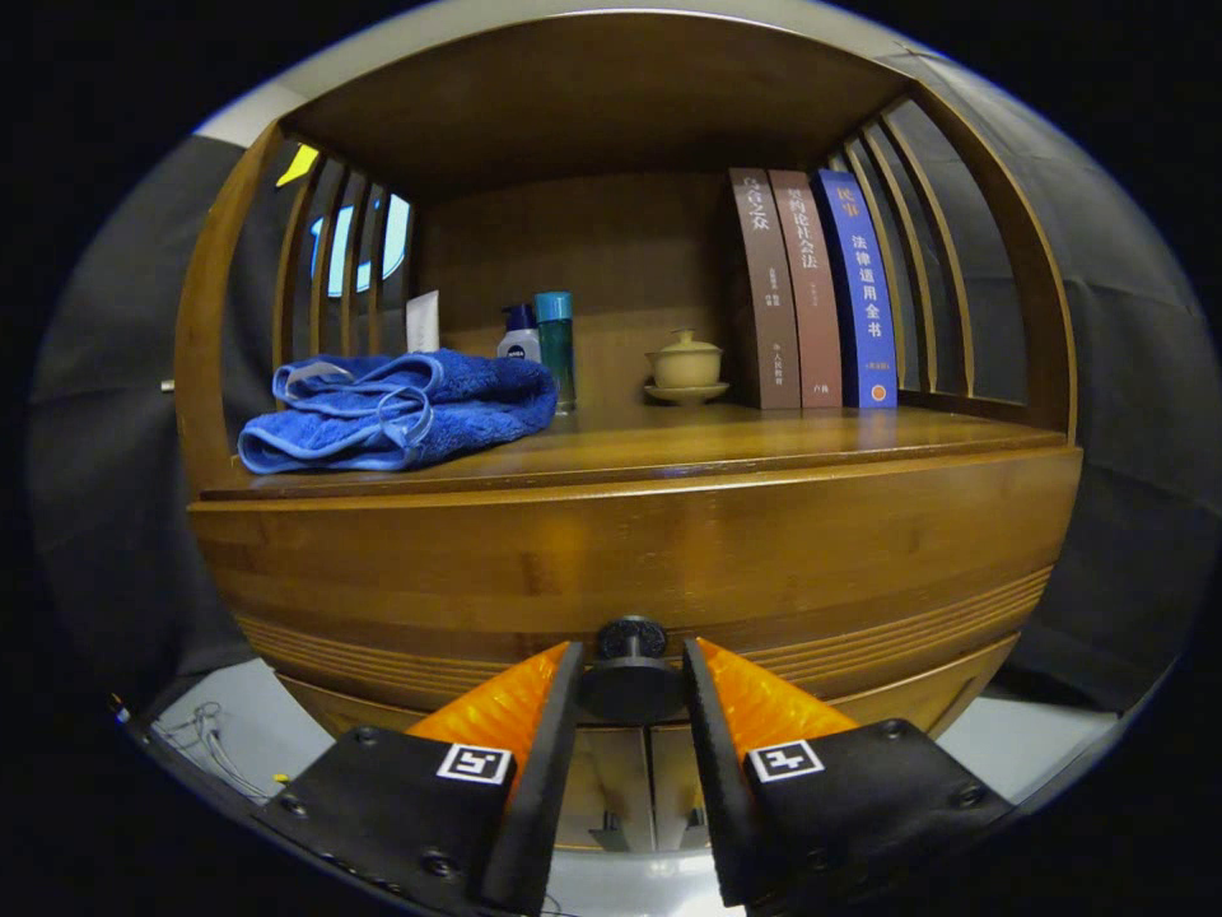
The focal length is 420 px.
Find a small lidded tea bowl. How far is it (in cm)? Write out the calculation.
Location: (685, 366)
Edge pixels: (652, 368), (721, 368)
Apparent size = 721 - 652 = 69 px
True size ≈ 6.8 cm
Distance from the camera = focal length × true size / apparent size = 420 × 6.8 / 69 = 41.4 cm
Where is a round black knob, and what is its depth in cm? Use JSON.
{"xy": [630, 680], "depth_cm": 11.5}
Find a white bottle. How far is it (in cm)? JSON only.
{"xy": [519, 338], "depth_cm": 41.3}
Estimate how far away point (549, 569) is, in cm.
13.9
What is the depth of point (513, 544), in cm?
13.8
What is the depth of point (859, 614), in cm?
14.7
